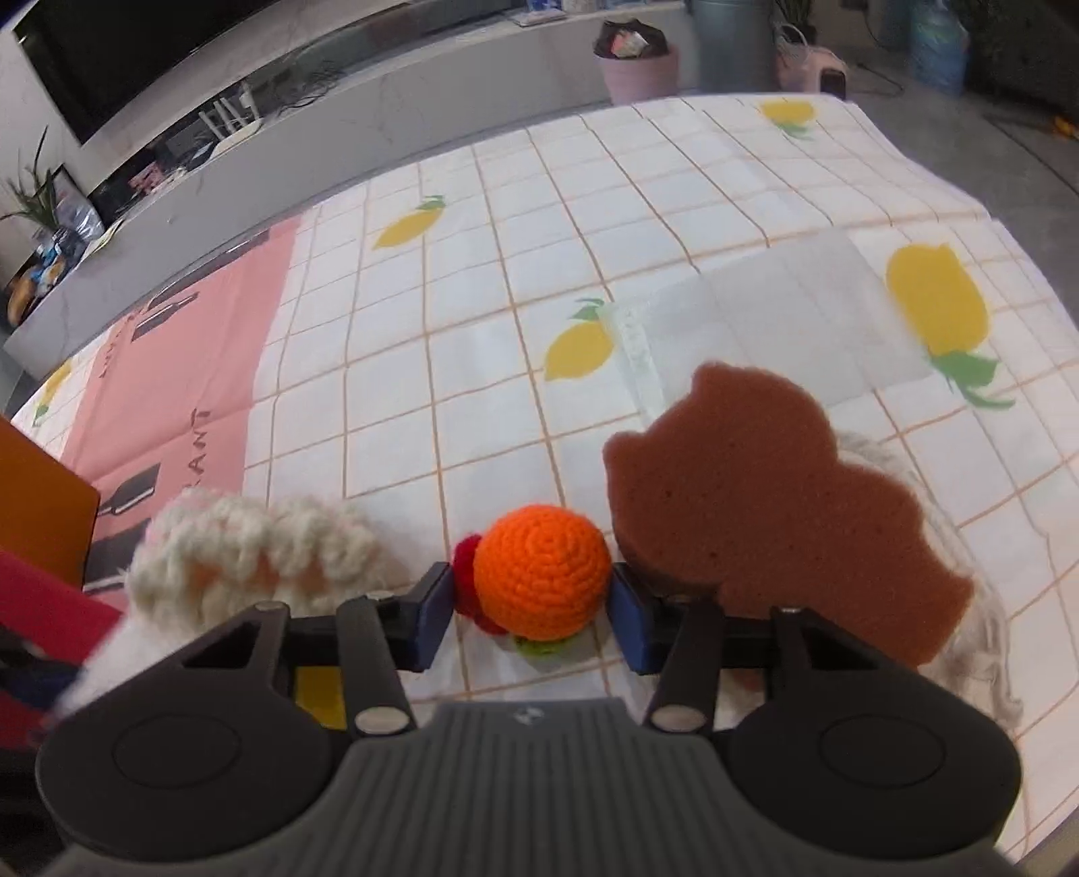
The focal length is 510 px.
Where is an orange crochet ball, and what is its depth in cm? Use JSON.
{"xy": [540, 574], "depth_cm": 12.1}
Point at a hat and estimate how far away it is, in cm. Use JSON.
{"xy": [270, 554], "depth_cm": 14.9}
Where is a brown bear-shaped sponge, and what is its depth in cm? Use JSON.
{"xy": [776, 506], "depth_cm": 13.1}
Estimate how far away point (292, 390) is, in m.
0.269
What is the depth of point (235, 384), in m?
0.288
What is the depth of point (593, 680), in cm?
16.0
